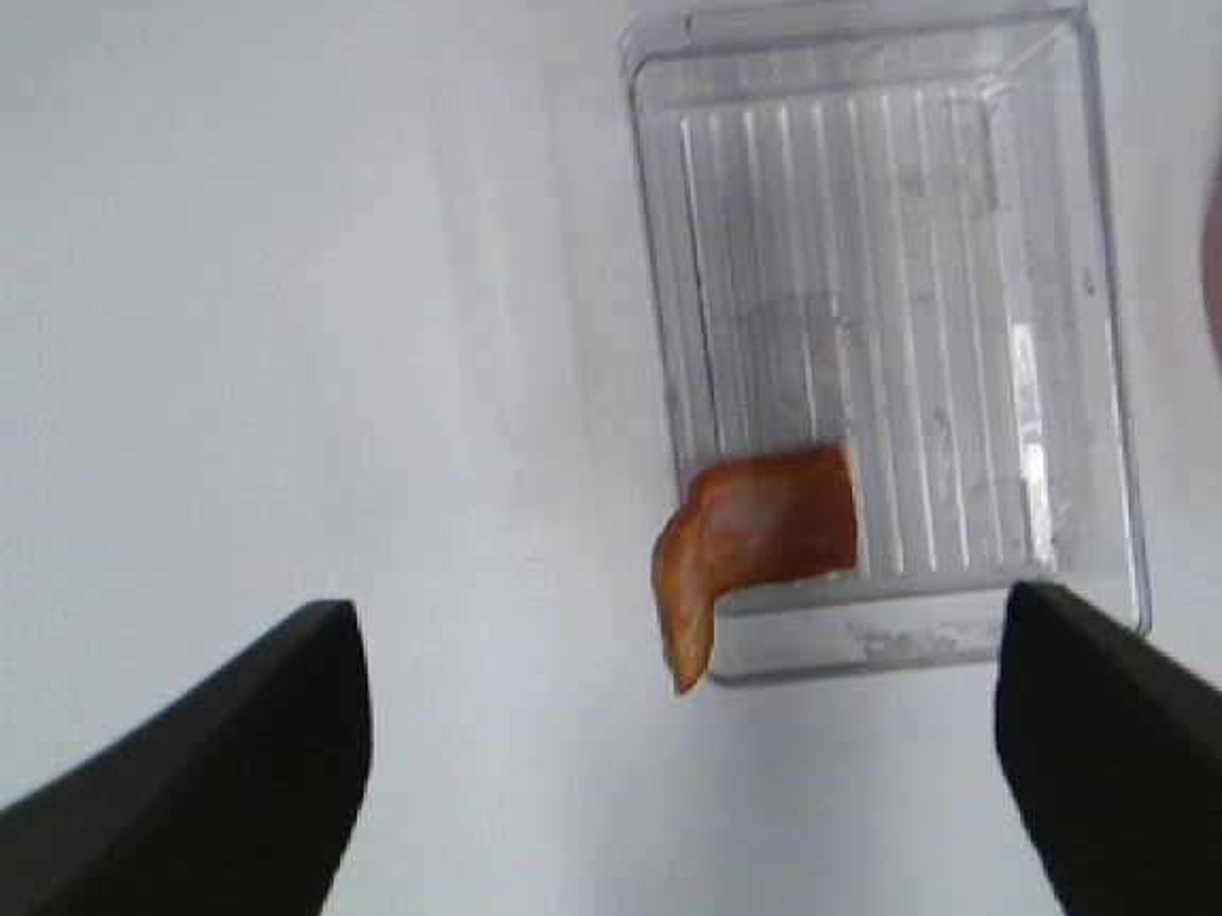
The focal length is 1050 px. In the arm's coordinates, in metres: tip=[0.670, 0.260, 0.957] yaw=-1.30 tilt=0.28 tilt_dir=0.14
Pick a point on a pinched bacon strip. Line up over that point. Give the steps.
Pinched bacon strip: at (761, 519)
Going straight down, the gripper lands at: (637, 426)
Gap right in the picture ≈ 0.041 m
Gap up in the picture ≈ -0.030 m
Picture right, in the arm's axes = (cos(yaw), sin(yaw)) = (cos(-1.30), sin(-1.30)) = (0.267, -0.964)
Picture up, in the arm's axes = (-sin(yaw), cos(yaw)) = (0.964, 0.267)
Move = gap right · picture right + gap up · picture up = 0.041 · (0.267, -0.964) + (-0.030) · (0.964, 0.267) = (-0.018, -0.048) m
New position = tip + move = (0.670, 0.260) + (-0.018, -0.048) = (0.652, 0.212) m
Length of the move = √((-0.018)² + (-0.048)²) = 0.051 m
Already lined up (within 0.02 m)? 0.051 ≥ 0.02, so no
